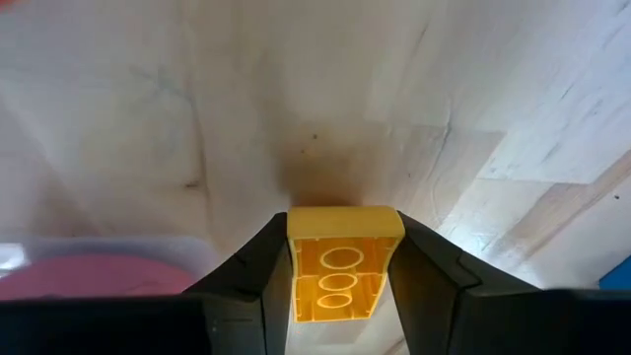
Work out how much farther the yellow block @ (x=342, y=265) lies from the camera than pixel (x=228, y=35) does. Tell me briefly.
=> Just about 2.7 centimeters.
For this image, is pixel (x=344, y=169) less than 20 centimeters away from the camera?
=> yes
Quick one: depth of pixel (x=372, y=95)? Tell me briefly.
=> Estimated at 8.3 centimeters.
